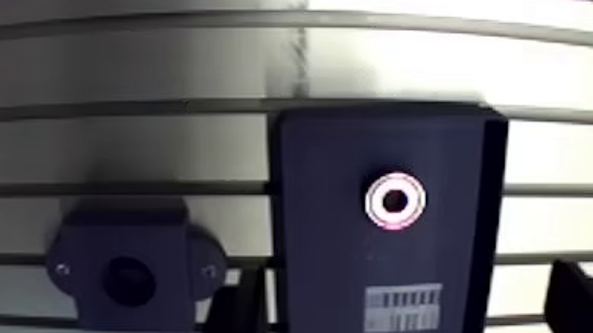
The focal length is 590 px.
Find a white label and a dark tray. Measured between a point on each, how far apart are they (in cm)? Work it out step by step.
White label: pixel (403, 307), depth ≈ 37.6 cm
Dark tray: pixel (320, 269), depth ≈ 36.2 cm
Gap across the image ≈ 6.1 cm
Depth gap = 37.6 − 36.2 = 1.4 cm
Total distance = √(gap across the image² + depth gap²) = √(6.1² + 1.4²) = 6.3 cm
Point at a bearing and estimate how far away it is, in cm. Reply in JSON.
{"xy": [396, 198], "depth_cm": 34.1}
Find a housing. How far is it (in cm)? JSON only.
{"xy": [128, 272], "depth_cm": 34.6}
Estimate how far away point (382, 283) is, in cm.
36.9
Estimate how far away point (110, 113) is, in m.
0.33
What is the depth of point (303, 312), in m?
0.37
